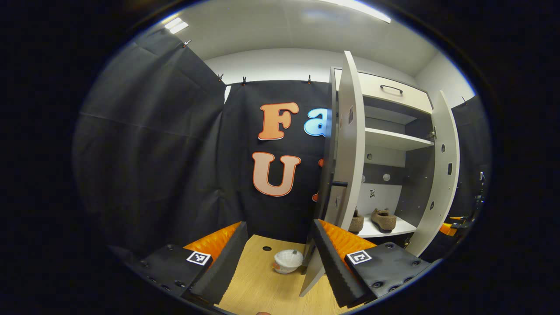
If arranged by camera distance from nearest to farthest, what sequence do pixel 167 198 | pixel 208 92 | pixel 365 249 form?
pixel 365 249 < pixel 167 198 < pixel 208 92

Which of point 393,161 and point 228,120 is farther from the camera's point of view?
point 228,120

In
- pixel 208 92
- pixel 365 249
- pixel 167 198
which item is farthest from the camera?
pixel 208 92

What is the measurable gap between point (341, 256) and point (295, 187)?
0.896m

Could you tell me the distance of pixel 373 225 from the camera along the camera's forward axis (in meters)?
0.508

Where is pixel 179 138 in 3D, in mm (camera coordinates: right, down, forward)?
(-575, -134, 651)

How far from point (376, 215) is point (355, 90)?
2.085 ft

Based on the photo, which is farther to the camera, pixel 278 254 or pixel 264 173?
pixel 264 173

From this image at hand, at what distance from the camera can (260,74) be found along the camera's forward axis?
3.872 ft

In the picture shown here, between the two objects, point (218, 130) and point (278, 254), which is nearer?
point (278, 254)

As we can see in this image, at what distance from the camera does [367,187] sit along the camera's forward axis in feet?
2.243

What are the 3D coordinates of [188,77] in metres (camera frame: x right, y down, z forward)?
(-0.577, -0.592, 0.602)

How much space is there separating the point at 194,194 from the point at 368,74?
4.249 feet

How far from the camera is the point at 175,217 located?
620 millimetres

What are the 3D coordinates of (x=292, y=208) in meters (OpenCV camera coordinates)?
(0.093, 0.406, 0.960)

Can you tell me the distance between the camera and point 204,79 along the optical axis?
0.754 metres

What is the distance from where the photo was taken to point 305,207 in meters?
0.943

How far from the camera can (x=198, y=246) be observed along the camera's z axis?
3.07 inches

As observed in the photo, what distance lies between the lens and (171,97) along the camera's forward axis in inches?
20.91

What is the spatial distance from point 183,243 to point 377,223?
3.901 ft

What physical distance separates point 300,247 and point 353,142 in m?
1.041

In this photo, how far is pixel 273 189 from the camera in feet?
3.218

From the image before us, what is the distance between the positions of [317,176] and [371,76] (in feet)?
2.541
